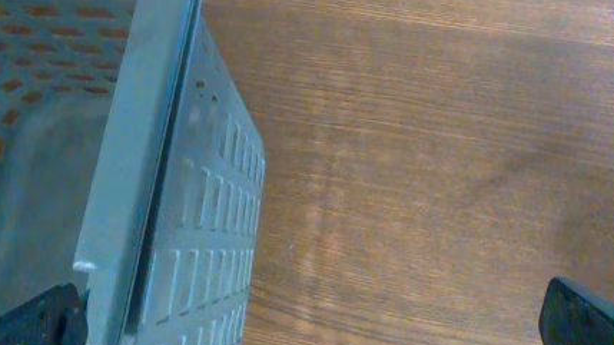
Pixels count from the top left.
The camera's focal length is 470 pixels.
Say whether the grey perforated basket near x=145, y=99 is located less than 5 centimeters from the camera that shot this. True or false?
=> false
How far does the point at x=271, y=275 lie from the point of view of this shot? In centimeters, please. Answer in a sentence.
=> The estimated depth of the point at x=271, y=275 from the camera is 39 centimeters.
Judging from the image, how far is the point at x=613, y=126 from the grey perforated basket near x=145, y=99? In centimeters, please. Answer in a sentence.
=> The direct distance between the point at x=613, y=126 and the grey perforated basket near x=145, y=99 works out to 38 centimeters.
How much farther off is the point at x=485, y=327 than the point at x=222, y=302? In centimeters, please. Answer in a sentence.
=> The depth offset of the point at x=485, y=327 relative to the point at x=222, y=302 is 7 centimeters.
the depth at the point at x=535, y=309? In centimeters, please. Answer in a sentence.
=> The point at x=535, y=309 has a depth from the camera of 35 centimeters.
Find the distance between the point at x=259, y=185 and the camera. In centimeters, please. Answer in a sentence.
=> The camera is separated from the point at x=259, y=185 by 39 centimeters.
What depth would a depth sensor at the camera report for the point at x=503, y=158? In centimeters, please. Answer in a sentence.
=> The point at x=503, y=158 has a depth from the camera of 37 centimeters.
